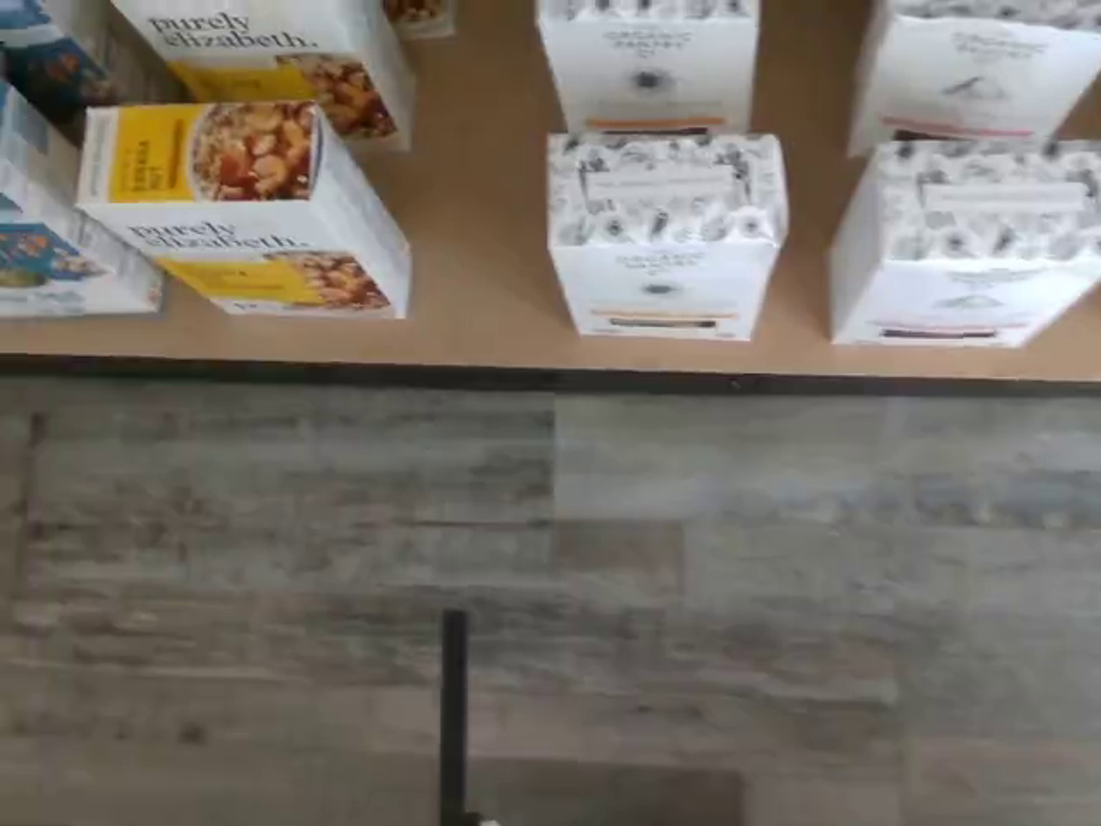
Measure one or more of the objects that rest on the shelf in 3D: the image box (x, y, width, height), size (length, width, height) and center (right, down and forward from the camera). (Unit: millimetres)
1. white patterned box: [549, 134, 239, 207], [122, 62, 192], [70, -94, 633] mm
2. white and yellow granola box: [77, 102, 334, 216], [136, 65, 202], [-173, -112, 657] mm

